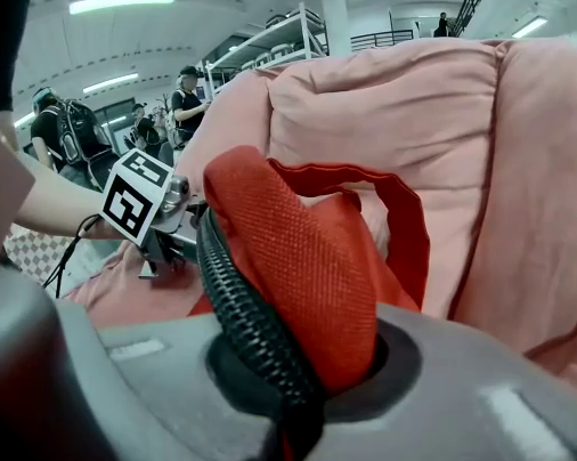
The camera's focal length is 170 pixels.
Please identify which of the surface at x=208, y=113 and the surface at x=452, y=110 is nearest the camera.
The closer one is the surface at x=452, y=110.
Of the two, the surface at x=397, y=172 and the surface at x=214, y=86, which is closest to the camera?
Should be the surface at x=397, y=172.
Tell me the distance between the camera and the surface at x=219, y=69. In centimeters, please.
It's about 222.3 cm away.
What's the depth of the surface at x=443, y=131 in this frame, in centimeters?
Looks like 12.1 cm.
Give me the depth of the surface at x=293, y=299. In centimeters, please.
Maybe 6.2 cm.
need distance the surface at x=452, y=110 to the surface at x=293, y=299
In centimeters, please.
About 23.2 cm apart.
